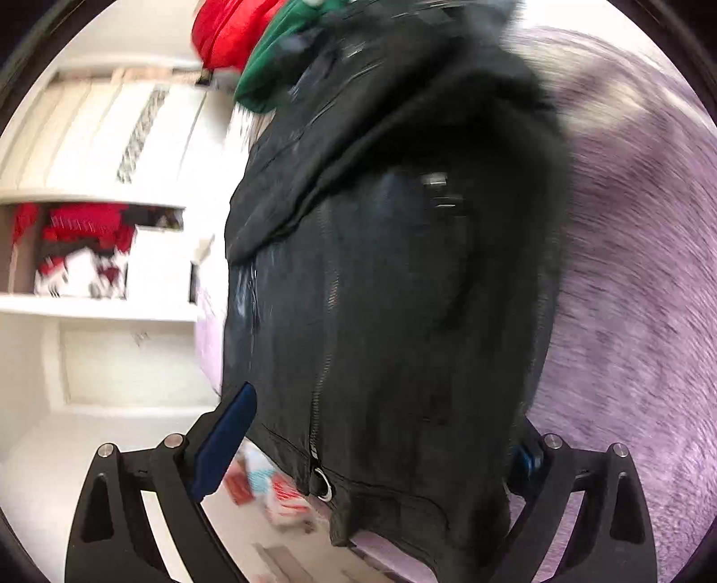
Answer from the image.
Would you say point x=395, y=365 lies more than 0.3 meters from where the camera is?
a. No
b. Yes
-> a
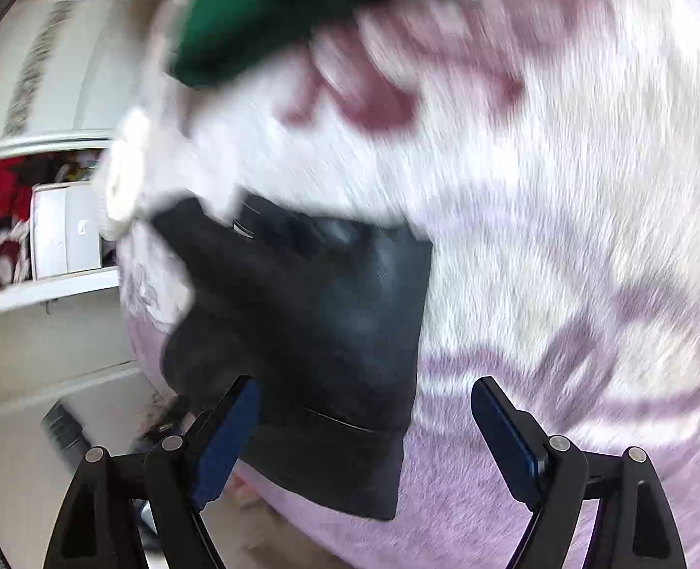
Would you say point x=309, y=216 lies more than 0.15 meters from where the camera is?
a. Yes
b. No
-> a
